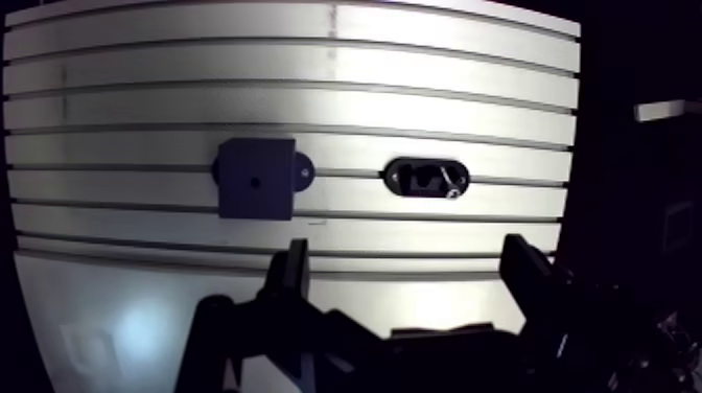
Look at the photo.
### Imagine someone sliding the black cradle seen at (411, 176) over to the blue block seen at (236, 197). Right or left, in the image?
Left.

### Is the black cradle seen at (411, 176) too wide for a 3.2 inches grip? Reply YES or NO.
NO.

